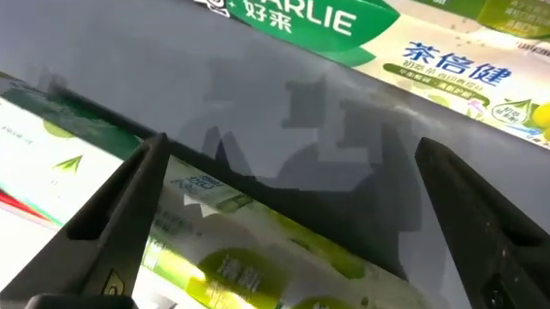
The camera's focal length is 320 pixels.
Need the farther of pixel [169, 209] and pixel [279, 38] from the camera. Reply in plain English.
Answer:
Pixel [279, 38] sits farther back.
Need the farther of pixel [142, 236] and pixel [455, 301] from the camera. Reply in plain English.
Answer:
Pixel [455, 301] sits farther back.
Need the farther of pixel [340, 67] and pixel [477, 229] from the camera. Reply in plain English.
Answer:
Pixel [340, 67] sits farther back.
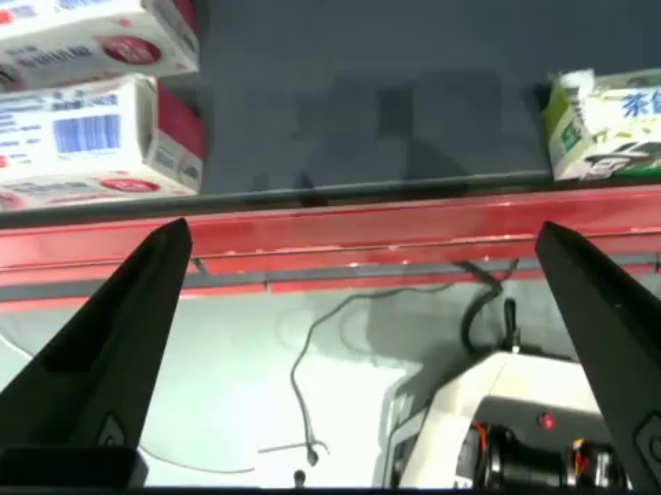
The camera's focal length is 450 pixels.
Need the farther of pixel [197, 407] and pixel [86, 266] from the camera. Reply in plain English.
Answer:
Pixel [197, 407] sits farther back.
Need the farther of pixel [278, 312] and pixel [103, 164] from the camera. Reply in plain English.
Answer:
Pixel [278, 312] sits farther back.
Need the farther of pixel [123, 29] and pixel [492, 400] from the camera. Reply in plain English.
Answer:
Pixel [492, 400] sits farther back.
